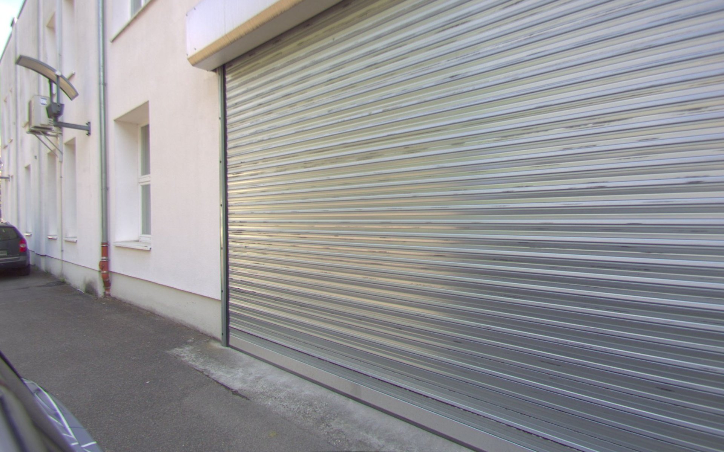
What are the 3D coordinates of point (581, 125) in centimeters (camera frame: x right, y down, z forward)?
(118, -51, 198)

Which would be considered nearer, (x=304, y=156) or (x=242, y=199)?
(x=304, y=156)

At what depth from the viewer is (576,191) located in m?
2.02

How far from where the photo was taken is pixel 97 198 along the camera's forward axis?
288 inches

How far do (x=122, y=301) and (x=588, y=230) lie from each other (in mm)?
7711

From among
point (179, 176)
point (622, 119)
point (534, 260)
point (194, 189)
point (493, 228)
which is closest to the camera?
point (622, 119)

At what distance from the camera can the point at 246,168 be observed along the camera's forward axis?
4041 millimetres

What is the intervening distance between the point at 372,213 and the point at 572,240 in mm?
1380

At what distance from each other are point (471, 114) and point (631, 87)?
2.71 ft

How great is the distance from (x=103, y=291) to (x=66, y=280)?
265 centimetres

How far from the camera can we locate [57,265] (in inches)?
384

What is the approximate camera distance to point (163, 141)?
550 centimetres

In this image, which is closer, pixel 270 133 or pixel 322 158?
pixel 322 158

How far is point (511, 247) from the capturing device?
7.15 ft

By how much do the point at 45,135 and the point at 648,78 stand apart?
462 inches

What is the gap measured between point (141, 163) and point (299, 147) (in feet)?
17.4

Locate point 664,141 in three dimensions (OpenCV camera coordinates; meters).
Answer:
(1.45, -0.38, 1.77)

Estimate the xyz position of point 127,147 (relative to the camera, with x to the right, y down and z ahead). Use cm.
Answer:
(-437, -143, 718)

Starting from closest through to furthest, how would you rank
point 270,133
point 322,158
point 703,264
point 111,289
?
point 703,264 < point 322,158 < point 270,133 < point 111,289

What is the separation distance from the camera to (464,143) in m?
2.43

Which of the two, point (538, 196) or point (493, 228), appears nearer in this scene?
point (538, 196)

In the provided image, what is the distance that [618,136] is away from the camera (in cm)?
188

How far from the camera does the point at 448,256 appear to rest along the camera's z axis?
2.47 m
